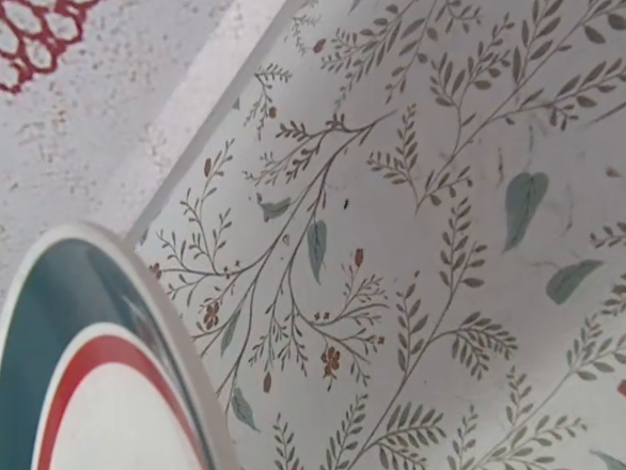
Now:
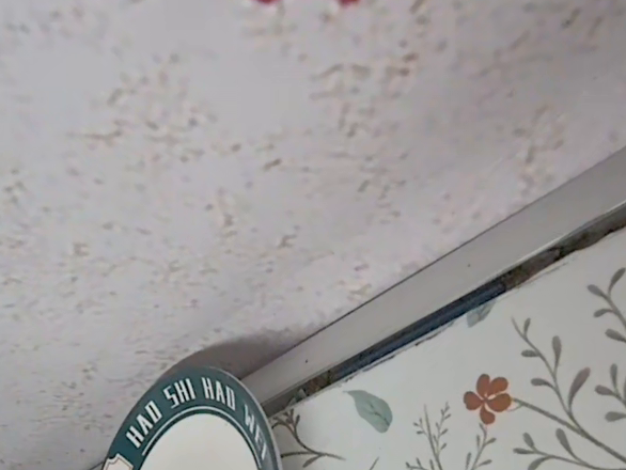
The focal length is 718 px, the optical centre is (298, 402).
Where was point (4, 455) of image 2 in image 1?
out of view
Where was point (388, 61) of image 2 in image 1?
[50, 117]
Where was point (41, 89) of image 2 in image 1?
out of view
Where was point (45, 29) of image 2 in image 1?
out of view
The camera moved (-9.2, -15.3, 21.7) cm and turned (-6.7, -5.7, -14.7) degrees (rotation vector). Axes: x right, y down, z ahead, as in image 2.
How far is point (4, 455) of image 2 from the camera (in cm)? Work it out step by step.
Match in image 1: out of view, so can't triangulate
Depth ≈ 50.7 cm
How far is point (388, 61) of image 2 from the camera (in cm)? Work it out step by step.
Match in image 1: (50, 117)
Lens distortion: small, but non-square pixels can throw off triangulation
Depth ≈ 24.4 cm
